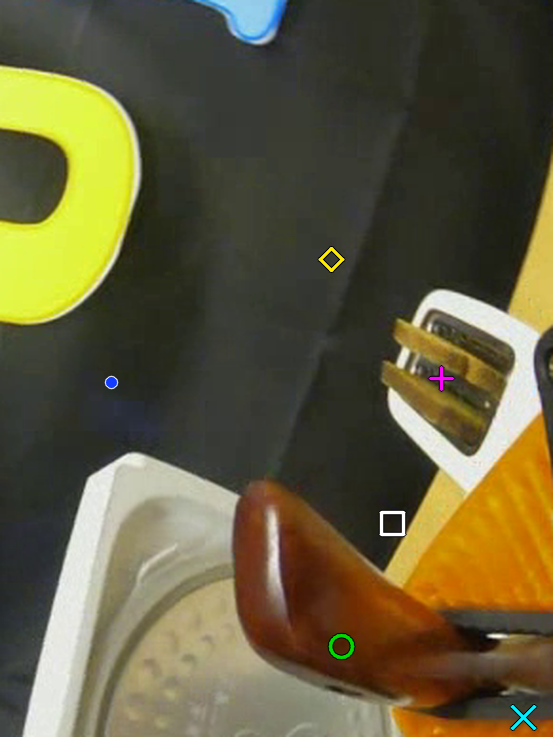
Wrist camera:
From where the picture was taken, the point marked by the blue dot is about 27.2 inches away.
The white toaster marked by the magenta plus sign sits 16.4 inches from the camera.
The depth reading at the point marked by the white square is 31.0 inches.
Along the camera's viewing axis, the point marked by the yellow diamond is 28.1 inches out.
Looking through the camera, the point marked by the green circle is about 3.3 inches away.
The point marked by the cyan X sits 3.3 inches from the camera.
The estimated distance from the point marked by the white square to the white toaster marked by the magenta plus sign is 16.6 inches.
